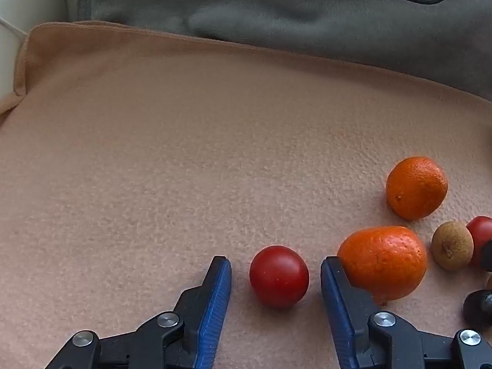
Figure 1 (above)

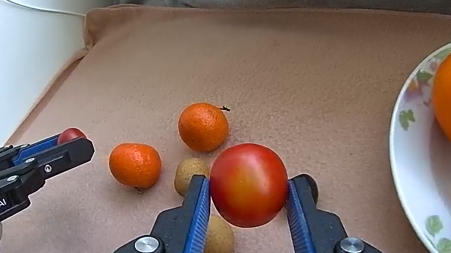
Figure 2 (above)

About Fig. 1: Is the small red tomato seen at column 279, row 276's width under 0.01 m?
no
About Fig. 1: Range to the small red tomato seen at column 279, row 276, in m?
0.11 m
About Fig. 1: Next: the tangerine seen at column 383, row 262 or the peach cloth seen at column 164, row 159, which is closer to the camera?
the tangerine
